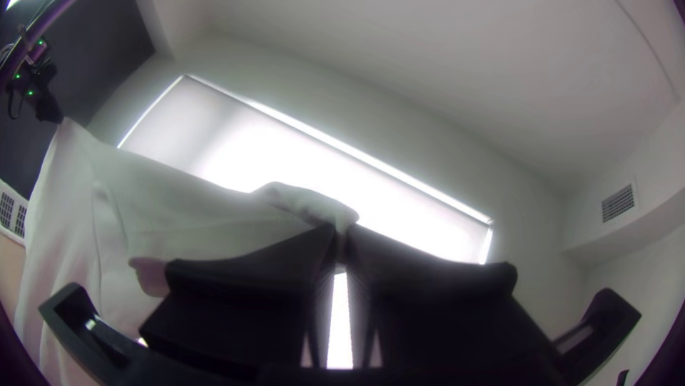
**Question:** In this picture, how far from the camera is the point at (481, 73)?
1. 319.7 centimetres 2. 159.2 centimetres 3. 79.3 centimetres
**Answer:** 3. 79.3 centimetres

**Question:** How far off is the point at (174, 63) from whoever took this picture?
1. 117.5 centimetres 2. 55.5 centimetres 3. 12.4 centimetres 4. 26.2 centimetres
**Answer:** 1. 117.5 centimetres

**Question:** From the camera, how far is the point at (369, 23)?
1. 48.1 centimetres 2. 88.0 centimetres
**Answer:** 2. 88.0 centimetres

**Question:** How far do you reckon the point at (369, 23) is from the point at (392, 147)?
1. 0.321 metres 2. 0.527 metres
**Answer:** 2. 0.527 metres

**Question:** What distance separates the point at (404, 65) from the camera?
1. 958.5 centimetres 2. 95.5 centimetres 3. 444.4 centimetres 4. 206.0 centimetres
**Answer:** 2. 95.5 centimetres

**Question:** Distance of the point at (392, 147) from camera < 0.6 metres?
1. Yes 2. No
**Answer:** 2. No

